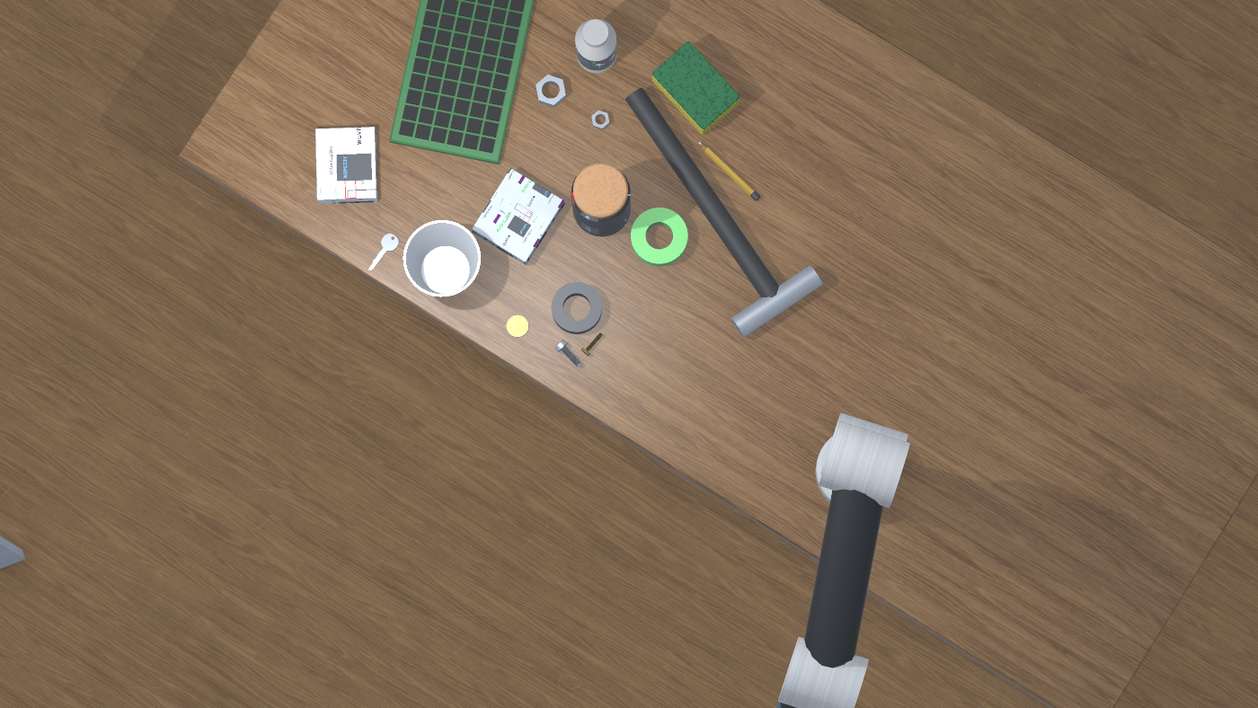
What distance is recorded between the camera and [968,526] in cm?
473.2

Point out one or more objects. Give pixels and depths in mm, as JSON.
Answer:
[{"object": "nut", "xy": [546, 82], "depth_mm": 4792}, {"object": "sponge", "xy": [695, 88], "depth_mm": 4767}]

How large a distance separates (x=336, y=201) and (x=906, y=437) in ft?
2.408

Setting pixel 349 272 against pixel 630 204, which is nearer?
pixel 630 204

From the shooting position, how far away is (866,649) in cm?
559.4

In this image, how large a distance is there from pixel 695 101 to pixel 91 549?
130.2cm

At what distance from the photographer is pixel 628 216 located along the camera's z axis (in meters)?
4.759

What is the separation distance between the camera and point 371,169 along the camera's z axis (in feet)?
15.633

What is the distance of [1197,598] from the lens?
560.1 centimetres

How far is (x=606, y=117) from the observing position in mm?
4792

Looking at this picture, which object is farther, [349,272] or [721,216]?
[349,272]

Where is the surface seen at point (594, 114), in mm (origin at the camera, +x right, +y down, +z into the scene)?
(-40, -278, 4792)

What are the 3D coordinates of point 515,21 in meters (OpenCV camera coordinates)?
(-0.132, -0.388, 4.801)

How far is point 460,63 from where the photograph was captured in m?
4.795

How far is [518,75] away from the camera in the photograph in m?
4.810

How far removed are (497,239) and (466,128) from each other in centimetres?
13.8

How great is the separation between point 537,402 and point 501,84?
934 millimetres
